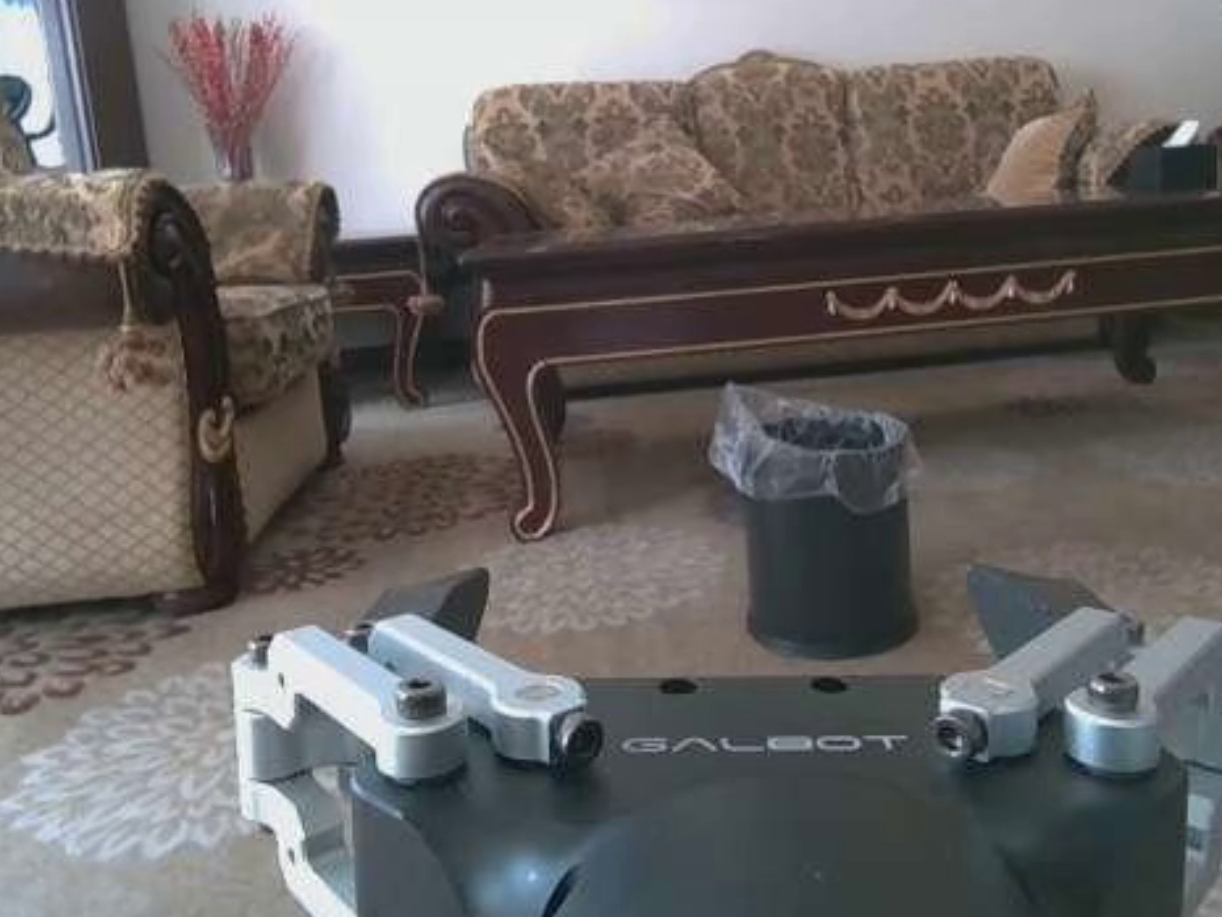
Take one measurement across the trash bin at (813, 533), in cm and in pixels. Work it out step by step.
Actual size ~ 34.1 cm
Opposite edges: (813, 403), (813, 655)
Size in the image = 655 - 403 = 252 px
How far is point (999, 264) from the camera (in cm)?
184.4
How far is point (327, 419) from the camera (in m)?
2.35
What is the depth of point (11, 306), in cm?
135.6
